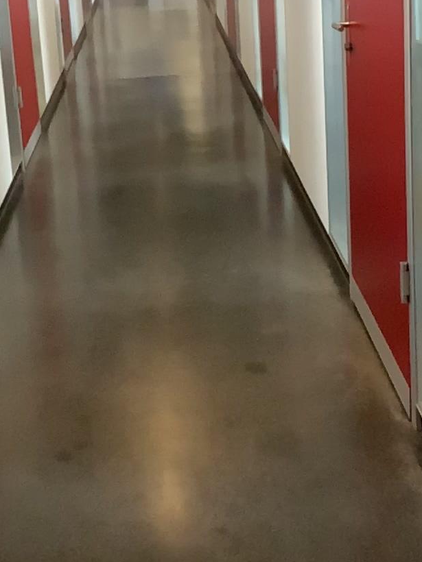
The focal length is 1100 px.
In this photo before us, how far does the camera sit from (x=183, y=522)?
112 inches

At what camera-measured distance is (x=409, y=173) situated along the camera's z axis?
10.1ft

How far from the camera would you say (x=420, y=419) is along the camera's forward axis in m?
3.20

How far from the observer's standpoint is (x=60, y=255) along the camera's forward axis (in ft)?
16.0

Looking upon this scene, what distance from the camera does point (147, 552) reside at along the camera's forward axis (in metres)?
2.74

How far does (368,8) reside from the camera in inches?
129

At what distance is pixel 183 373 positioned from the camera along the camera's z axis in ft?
12.0

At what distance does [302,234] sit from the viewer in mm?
4941

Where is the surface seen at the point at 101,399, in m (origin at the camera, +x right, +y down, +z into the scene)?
(-0.35, 0.37, 3.51)

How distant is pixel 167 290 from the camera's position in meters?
4.39
